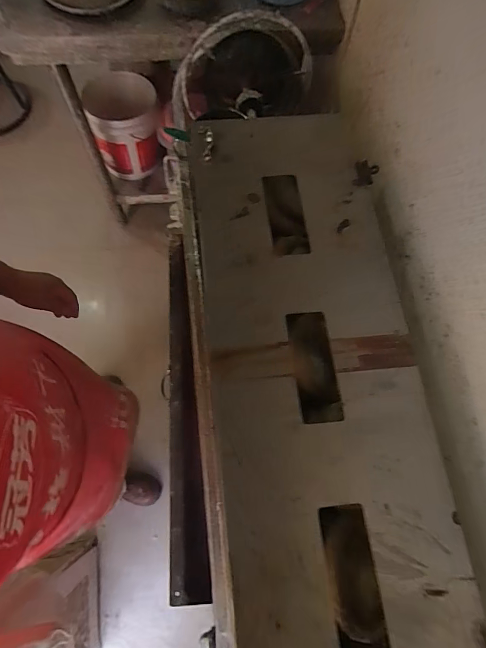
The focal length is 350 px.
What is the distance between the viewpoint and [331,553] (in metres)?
0.431

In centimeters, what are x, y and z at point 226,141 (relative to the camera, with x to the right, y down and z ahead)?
(-3.1, -31.0, 61.1)

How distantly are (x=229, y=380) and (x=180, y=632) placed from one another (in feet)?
3.629

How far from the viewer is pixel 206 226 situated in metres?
0.558

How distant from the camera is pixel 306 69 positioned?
2.736 ft

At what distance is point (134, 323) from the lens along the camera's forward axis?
1.494 m

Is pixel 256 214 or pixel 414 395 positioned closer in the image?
pixel 414 395

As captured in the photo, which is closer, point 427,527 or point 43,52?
point 427,527

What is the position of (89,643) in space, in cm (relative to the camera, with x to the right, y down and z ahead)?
(-45.0, 93.5, 99.2)

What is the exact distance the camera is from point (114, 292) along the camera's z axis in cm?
155.7

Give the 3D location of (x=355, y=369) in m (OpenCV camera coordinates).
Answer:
(0.151, 0.063, 0.488)

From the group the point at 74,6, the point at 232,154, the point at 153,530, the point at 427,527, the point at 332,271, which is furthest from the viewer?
the point at 153,530

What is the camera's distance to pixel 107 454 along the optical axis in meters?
0.605

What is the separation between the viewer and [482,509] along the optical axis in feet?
1.745

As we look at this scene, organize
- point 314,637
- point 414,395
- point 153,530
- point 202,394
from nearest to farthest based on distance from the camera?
point 314,637
point 414,395
point 202,394
point 153,530

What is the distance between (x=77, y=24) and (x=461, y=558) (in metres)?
1.157

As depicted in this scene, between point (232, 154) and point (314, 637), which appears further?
point (232, 154)

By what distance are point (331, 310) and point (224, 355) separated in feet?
0.556

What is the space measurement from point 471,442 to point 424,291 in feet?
0.829

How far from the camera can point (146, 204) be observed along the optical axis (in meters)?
1.411

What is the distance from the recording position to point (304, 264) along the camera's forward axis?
53.7 centimetres

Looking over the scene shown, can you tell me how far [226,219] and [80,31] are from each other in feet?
1.974

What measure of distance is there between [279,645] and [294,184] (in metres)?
0.623
